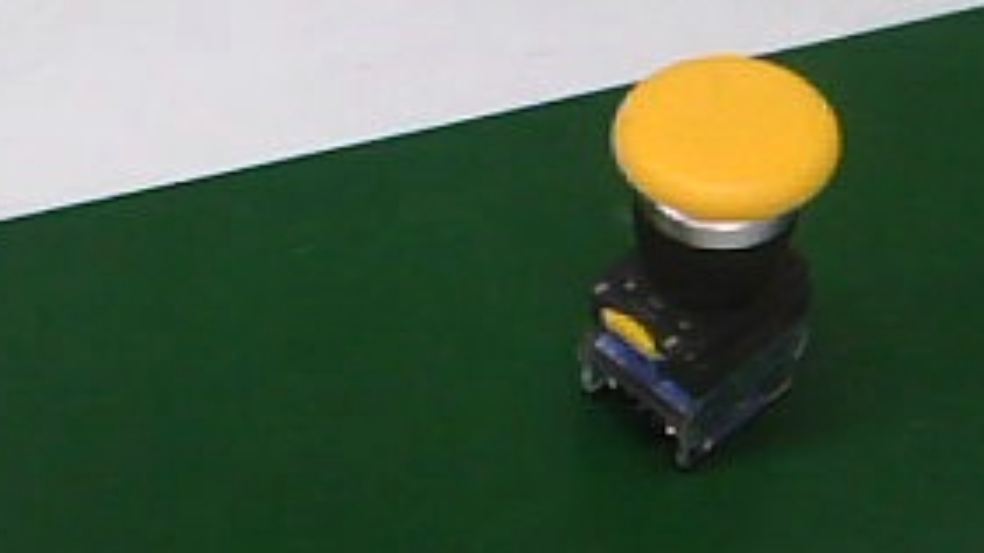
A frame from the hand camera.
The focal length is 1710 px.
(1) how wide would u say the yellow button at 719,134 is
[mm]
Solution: 37 mm
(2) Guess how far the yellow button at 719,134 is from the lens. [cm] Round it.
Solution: 29 cm
